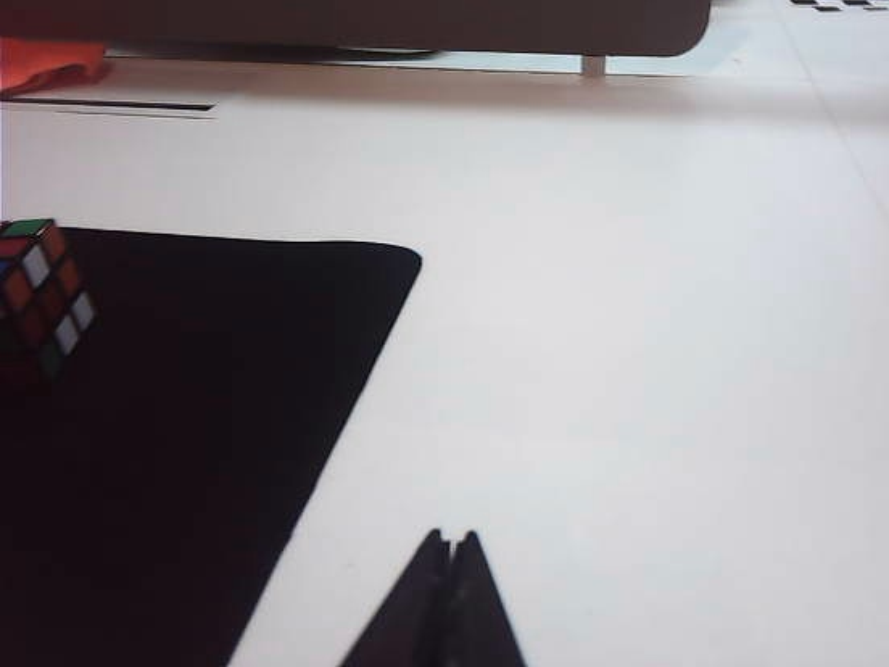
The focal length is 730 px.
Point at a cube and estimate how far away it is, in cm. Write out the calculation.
Pixel: (49, 313)
Opposite edges: (47, 219), (47, 382)
Apparent size = 382 - 219 = 163 px
True size: about 7.4 cm
Depth = focal length * true size / apparent size = 730 * 7.4 / 163 = 33.1 cm
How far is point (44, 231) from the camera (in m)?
0.331
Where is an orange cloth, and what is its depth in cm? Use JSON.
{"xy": [29, 63], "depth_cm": 69.1}
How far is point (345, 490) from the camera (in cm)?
28.2
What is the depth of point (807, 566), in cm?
25.2
